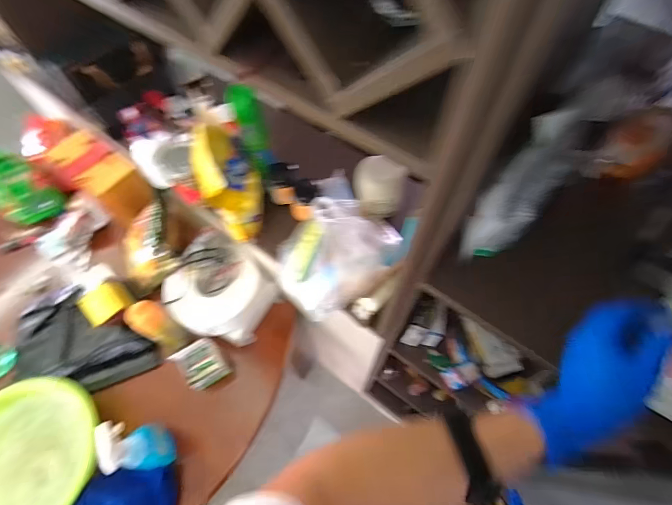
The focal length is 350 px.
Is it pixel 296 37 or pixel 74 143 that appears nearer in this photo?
pixel 296 37

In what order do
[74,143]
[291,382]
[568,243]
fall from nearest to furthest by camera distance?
[568,243]
[74,143]
[291,382]

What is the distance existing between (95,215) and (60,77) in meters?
0.372

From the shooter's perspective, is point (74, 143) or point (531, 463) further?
point (74, 143)

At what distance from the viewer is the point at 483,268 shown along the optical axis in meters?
0.735

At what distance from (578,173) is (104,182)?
1164 mm

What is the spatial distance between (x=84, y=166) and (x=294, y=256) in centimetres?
75.7

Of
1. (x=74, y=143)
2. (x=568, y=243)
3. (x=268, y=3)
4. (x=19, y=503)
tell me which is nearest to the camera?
(x=268, y=3)

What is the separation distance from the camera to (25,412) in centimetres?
84.0

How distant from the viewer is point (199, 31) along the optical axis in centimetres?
36.0

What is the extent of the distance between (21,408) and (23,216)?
1.939 ft

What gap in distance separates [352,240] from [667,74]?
186.1 cm

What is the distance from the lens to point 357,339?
3.918 feet

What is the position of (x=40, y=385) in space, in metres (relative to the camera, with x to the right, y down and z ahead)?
(-0.722, 0.325, 0.864)

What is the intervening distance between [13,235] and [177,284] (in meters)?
0.681

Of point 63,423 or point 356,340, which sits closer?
point 63,423

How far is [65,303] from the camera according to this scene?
1010mm

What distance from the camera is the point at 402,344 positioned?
2.739ft

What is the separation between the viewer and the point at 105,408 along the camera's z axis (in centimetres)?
85.5

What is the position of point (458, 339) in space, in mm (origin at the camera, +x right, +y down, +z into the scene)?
(271, 190, 779)

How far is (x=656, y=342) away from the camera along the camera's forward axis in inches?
11.74

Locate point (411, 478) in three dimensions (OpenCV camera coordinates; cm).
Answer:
(6.3, 18.7, 29.3)

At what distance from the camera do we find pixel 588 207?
1.776ft
